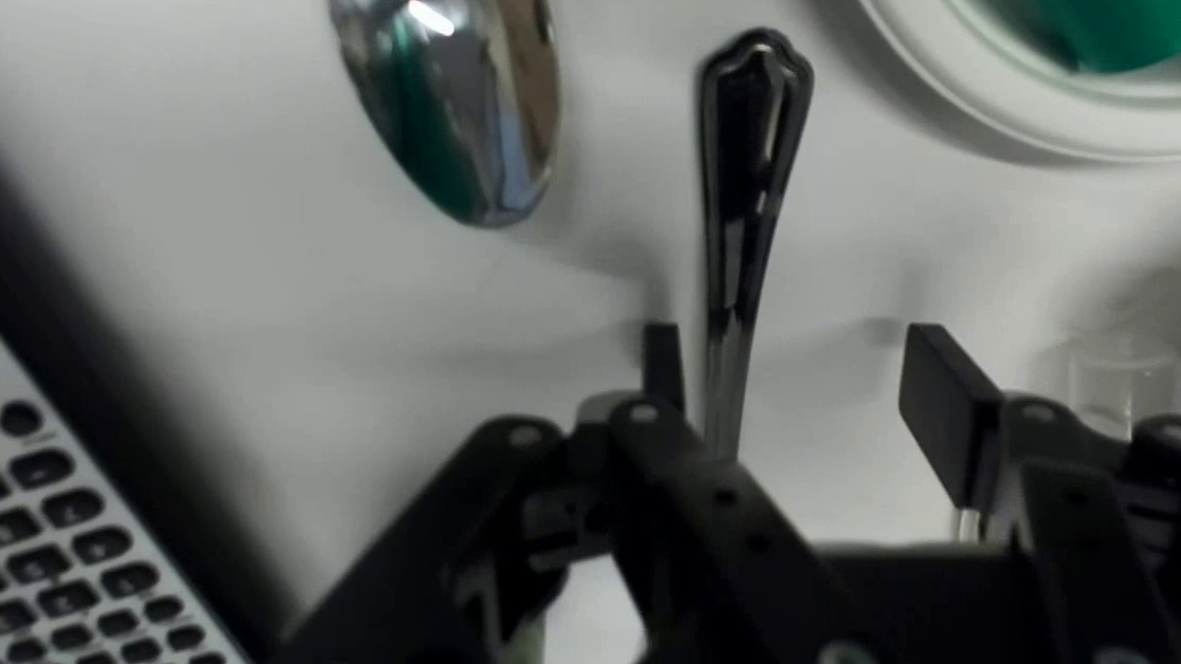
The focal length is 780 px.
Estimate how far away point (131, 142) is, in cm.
15.0
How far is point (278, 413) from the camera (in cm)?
17.7
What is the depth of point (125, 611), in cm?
16.8
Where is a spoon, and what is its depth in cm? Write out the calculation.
Position in the image: (448, 60)
Edge pixels: (350, 78), (552, 44)
Size in pixels = √((552 - 350)² + (78 - 44)²) = 205 px
True size ≈ 3.4 cm
Distance = focal length × true size / size in pixels = 780 × 3.4 / 205 = 12.9 cm
